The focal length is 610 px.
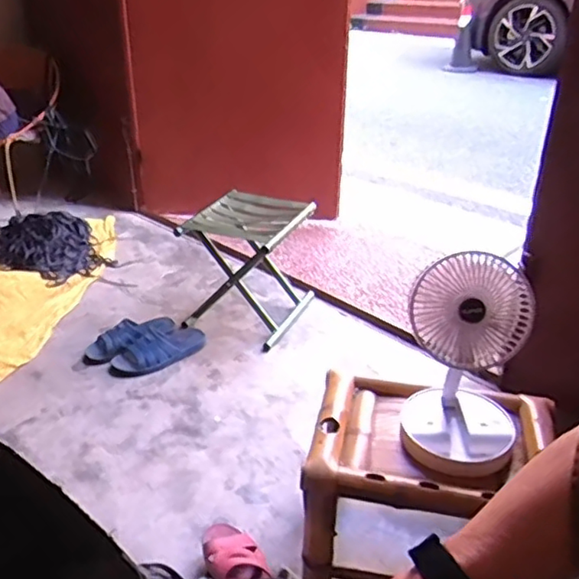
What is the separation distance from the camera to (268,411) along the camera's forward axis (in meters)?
1.380

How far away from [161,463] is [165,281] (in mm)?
777

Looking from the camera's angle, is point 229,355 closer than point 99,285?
Yes

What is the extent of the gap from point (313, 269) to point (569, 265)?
0.781 meters

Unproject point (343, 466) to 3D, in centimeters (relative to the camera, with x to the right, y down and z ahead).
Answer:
(7.5, 25.5, 89.4)

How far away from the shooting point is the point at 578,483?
0.350 metres

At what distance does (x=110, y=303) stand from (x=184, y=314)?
23.3 centimetres

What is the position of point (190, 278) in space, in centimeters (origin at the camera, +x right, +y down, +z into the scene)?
(-31.7, -3.7, 191.9)

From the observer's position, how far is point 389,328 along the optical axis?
163.4cm

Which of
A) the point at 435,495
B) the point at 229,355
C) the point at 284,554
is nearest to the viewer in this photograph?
the point at 435,495

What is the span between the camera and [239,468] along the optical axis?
1227mm

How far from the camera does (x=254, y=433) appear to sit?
1328 mm

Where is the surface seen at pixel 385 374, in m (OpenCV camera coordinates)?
(0.234, 0.209, 1.536)

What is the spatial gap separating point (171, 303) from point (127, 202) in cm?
81.0

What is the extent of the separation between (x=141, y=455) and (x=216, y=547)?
1.027ft

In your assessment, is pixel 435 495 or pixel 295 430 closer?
pixel 435 495

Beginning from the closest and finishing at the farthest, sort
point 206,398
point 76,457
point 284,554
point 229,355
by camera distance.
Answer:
point 284,554 < point 76,457 < point 206,398 < point 229,355

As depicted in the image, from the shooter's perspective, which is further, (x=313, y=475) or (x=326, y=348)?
(x=326, y=348)

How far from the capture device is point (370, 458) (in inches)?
36.98

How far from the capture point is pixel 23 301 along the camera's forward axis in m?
1.779

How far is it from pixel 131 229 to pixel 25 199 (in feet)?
1.655

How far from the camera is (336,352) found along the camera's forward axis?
1569 mm

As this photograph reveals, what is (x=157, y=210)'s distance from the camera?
2.417 meters
